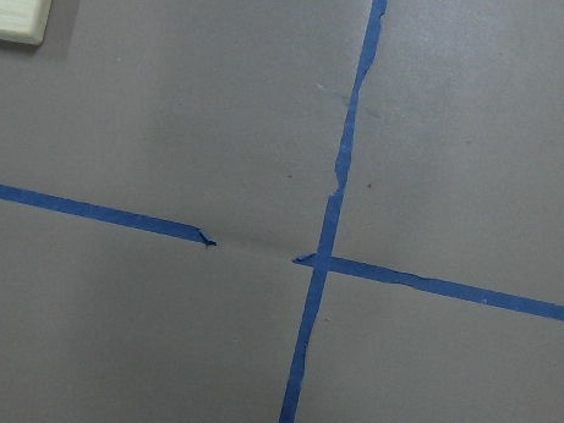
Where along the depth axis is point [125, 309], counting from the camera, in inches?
approximately 15.1 in
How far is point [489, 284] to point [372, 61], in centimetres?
approximately 17.2 cm
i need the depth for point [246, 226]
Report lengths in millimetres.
approximately 385 mm
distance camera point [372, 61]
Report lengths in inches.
approximately 15.5 in
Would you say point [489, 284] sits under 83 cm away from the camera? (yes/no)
yes
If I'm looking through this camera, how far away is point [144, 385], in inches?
approximately 14.9 in
